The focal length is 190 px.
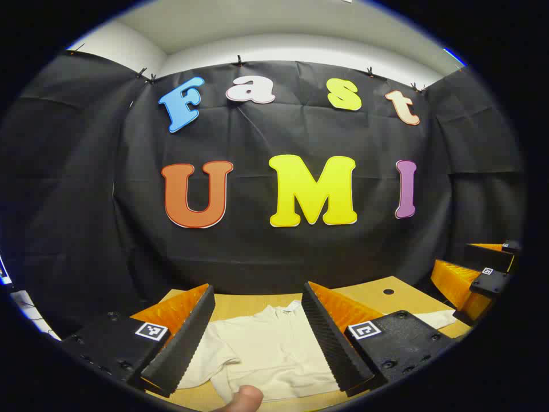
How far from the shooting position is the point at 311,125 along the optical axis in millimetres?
698

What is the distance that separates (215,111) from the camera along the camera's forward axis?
2.211ft

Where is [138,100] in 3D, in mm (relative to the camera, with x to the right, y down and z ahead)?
(-678, -623, 583)

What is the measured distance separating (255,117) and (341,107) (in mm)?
420

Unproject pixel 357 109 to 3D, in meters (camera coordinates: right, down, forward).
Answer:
(0.424, -0.548, 0.726)

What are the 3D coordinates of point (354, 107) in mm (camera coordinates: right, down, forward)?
(407, -551, 724)

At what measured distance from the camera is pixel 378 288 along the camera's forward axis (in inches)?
26.62

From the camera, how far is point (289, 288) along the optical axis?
677 mm

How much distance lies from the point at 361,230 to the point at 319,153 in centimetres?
39.3

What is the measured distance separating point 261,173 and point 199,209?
284 mm

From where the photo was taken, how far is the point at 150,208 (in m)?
0.63

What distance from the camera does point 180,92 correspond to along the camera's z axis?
0.65 meters

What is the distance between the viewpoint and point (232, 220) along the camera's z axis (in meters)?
0.67

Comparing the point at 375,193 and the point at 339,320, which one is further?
the point at 375,193

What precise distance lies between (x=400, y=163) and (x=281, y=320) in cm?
88.5

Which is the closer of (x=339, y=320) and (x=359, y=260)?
(x=339, y=320)

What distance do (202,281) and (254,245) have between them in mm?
287

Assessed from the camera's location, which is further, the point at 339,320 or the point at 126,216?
the point at 126,216

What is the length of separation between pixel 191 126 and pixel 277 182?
1.538 feet

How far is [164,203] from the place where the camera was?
648 millimetres

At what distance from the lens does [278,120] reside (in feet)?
2.26
